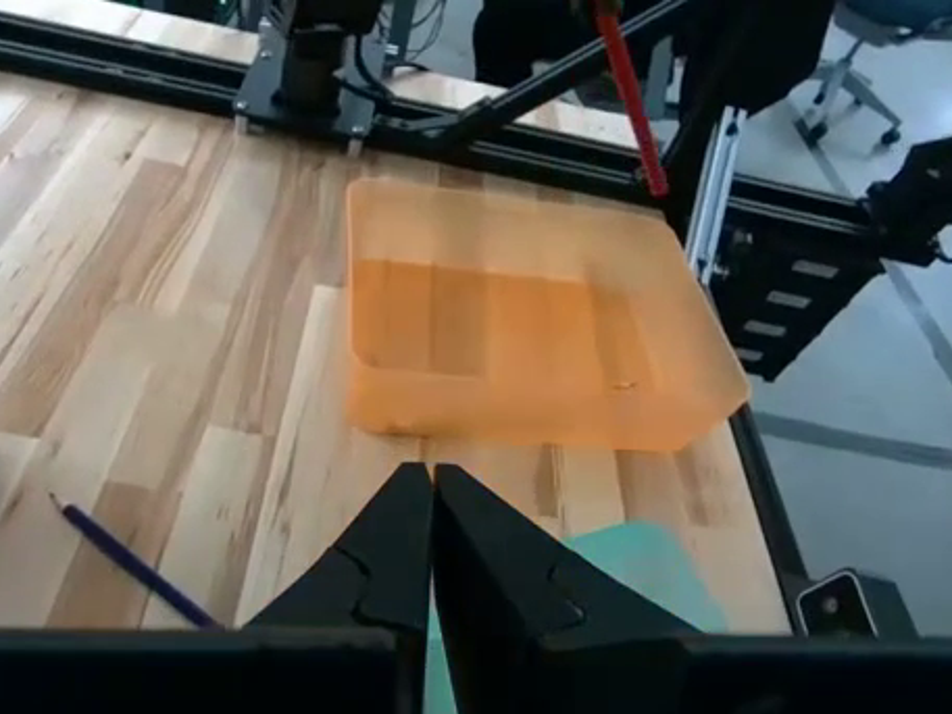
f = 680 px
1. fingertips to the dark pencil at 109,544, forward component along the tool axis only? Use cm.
20.3 cm
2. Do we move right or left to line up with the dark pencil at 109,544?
left
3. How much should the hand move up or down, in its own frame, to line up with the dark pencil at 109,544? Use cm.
down 14.4 cm
